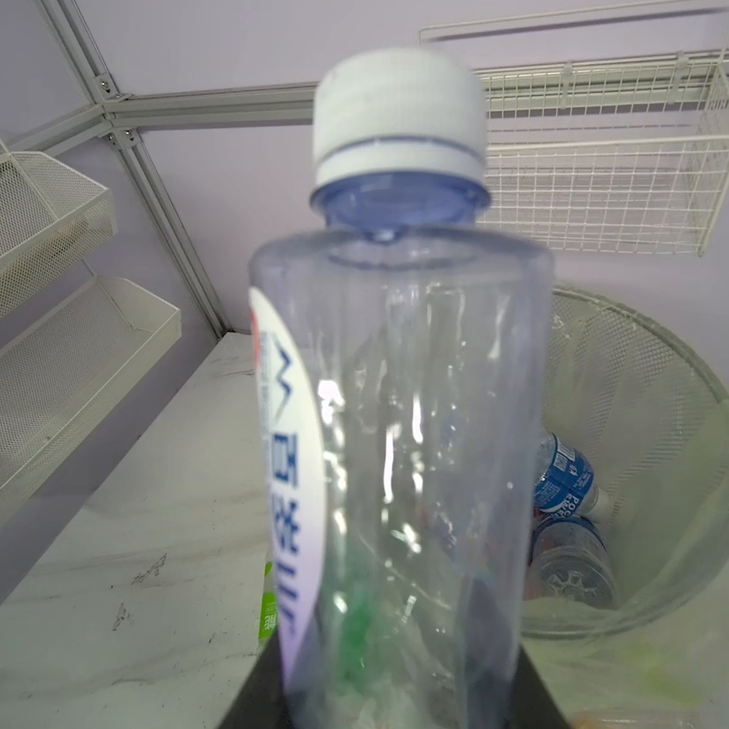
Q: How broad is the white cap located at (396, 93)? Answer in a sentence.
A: The white cap located at (396, 93) is approximately 17 millimetres in width.
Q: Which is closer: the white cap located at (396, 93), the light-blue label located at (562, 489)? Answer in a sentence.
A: Of the white cap located at (396, 93) and the light-blue label located at (562, 489), the camera is closer to the white cap.
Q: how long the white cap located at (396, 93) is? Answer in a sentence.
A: The span of the white cap located at (396, 93) along its longest direction is 27 millimetres.
